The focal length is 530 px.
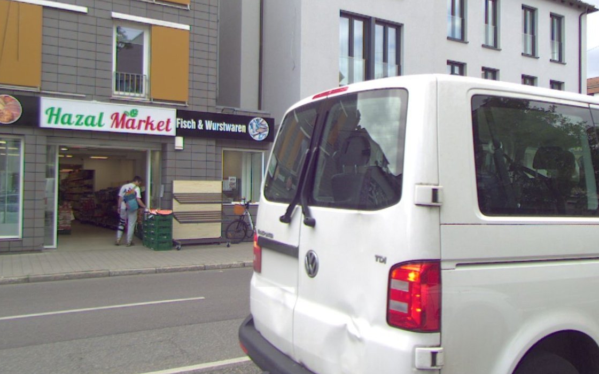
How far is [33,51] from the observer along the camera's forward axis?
1192 cm

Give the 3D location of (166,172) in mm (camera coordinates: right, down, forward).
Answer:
(-3339, -350, 13399)

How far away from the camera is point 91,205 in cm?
2117

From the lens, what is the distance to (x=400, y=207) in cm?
217

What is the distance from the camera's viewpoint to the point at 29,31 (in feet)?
38.9

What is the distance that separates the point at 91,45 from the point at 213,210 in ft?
15.8

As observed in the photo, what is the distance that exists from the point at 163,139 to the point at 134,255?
354 centimetres

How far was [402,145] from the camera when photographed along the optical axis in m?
2.23

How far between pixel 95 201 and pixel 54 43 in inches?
360

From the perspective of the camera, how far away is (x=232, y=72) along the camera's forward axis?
57.7 ft

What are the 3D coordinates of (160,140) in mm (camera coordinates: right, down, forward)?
(-3597, -1151, 13743)

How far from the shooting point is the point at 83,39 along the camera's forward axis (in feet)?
40.9

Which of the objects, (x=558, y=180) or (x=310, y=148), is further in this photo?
(x=558, y=180)

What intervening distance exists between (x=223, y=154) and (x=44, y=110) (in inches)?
226

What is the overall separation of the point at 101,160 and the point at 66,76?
31.5ft

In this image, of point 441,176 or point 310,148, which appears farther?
point 310,148

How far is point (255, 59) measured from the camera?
57.7ft

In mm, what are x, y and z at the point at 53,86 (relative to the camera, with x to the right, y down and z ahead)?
(-5574, -2194, 12126)

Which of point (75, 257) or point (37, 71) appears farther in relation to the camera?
point (37, 71)

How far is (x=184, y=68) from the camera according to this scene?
44.4 feet

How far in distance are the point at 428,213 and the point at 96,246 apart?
11.3m

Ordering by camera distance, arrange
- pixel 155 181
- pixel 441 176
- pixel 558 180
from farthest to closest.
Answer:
1. pixel 155 181
2. pixel 558 180
3. pixel 441 176

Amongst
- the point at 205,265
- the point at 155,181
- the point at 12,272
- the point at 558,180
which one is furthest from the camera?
the point at 155,181
